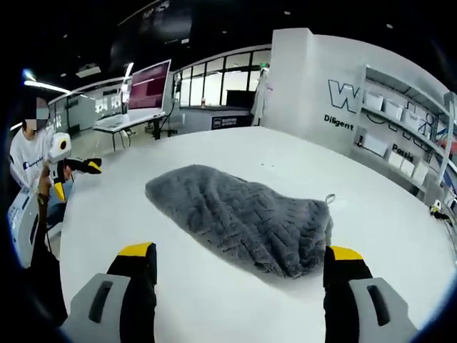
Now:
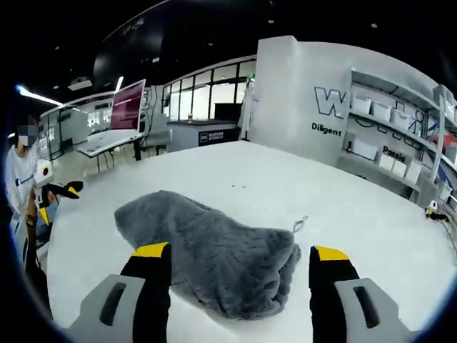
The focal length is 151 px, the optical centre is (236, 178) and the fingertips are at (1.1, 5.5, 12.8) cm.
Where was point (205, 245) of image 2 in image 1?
[254, 212]
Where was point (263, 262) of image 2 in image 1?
[308, 226]
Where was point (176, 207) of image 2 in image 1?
[215, 179]
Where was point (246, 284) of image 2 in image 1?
[299, 244]
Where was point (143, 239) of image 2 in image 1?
[183, 209]
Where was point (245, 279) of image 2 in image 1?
[298, 239]
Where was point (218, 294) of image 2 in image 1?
[277, 254]
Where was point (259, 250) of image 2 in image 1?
[304, 215]
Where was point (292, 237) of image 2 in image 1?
[327, 207]
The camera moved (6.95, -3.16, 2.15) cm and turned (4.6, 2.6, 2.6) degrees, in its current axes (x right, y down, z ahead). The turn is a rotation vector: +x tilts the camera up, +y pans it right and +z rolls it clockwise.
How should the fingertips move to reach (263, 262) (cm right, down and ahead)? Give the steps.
Match in image 1: (308, 226)
Lens distortion: too large to triangulate
Depth: about 18.6 cm
Right of the camera: about 3.8 cm
Down from the camera: about 11.9 cm
Offset = (right, down, depth) - fingertips = (3.8, 11.9, 18.6) - (1.1, 5.5, 12.8) = (2.7, 6.4, 5.8) cm
Between the fingers? no
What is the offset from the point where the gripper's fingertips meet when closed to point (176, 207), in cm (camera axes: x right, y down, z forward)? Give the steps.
Match in image 1: (215, 179)
Lens distortion: too large to triangulate
Depth: about 30.2 cm
Right of the camera: about -13.0 cm
Down from the camera: about 6.3 cm
Offset = (right, down, depth) - fingertips = (-13.0, 6.3, 30.2) - (1.1, 5.5, 12.8) = (-14.1, 0.8, 17.4) cm
Between the fingers? no
